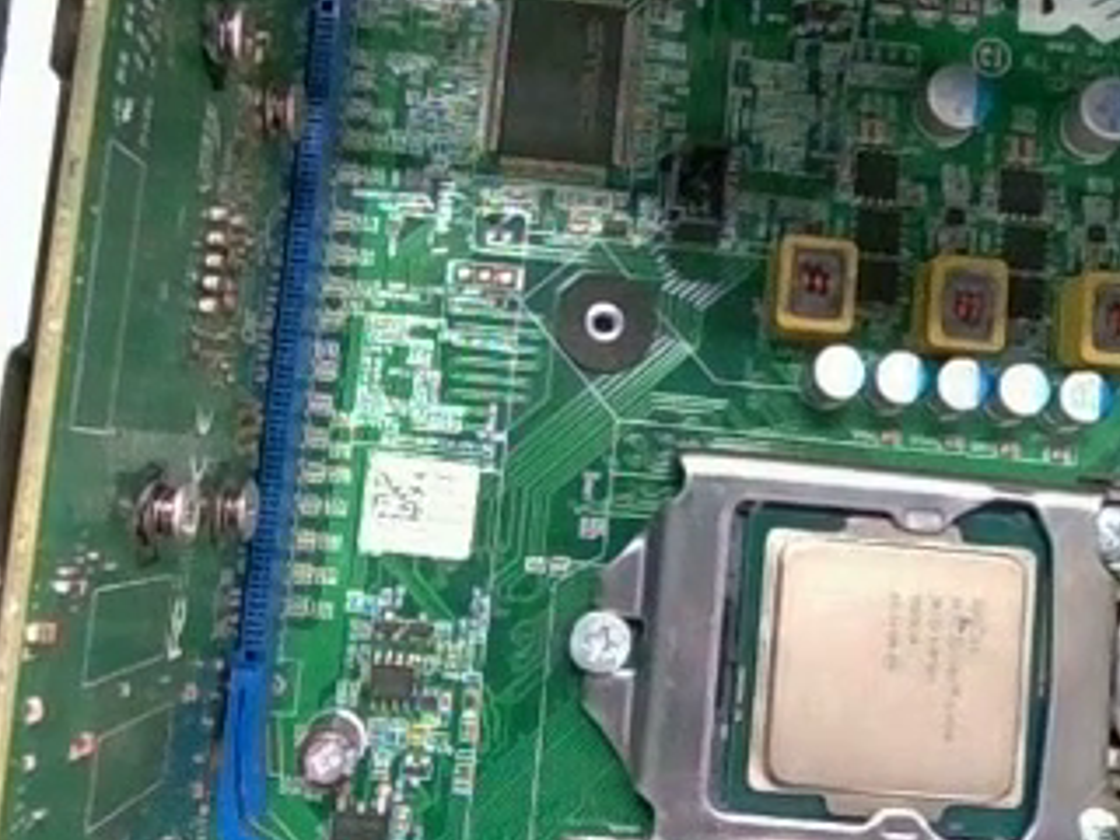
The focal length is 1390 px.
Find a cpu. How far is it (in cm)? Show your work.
Pixel: (901, 670)
Endpoints: (887, 804), (901, 534)
Apparent span = sqrt((901 - 887)^2 + (804 - 534)^2) = 270 px
Real span: about 3.1 cm
Depth = focal length * real span / apparent span = 1390 * 3.1 / 270 = 16.0 cm
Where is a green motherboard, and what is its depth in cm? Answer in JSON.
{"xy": [565, 327], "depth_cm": 16.7}
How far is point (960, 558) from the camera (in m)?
0.163
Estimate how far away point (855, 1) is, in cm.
17.5
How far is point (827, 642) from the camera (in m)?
0.161
